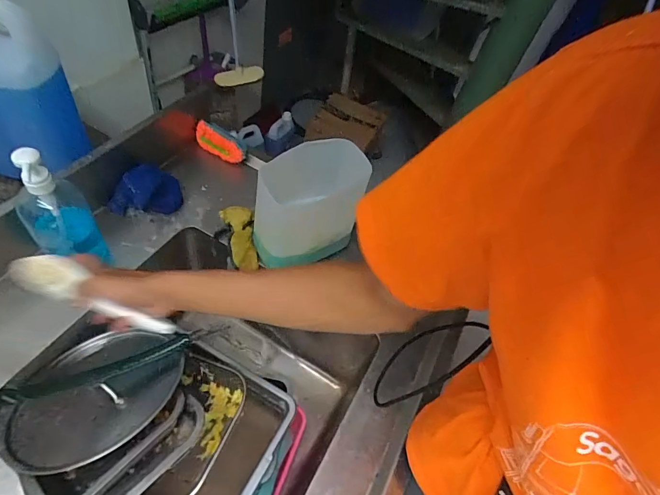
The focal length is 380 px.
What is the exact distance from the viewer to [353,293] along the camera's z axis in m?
0.421

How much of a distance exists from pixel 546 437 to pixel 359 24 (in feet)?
6.381

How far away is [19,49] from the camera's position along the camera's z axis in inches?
21.30

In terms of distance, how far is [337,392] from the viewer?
92.5 cm

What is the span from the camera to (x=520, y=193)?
218 millimetres

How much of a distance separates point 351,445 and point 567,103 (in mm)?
546

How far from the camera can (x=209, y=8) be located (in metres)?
1.260

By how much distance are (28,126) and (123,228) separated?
0.224m

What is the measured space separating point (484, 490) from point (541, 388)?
219 millimetres

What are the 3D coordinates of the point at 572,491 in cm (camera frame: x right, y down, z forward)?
(17.1, 17.3, 27.7)

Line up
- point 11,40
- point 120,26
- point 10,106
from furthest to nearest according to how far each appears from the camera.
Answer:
point 120,26, point 10,106, point 11,40

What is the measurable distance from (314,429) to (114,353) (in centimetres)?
47.6

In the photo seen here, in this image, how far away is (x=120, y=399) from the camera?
21.06 inches

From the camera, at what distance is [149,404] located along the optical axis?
531 millimetres

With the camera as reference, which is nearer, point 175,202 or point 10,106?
point 10,106

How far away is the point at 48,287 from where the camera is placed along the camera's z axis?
0.456m

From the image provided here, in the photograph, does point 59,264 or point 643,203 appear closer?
point 643,203

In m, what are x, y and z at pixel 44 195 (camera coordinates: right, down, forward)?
(-0.408, -0.074, 0.525)

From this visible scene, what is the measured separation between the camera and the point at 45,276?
0.443m

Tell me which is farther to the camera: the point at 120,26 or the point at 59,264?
the point at 120,26

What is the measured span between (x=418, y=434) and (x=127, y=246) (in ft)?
1.916

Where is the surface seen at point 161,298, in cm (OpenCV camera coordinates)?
(-20.1, 6.1, 44.2)

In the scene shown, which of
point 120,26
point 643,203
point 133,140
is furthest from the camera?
point 120,26
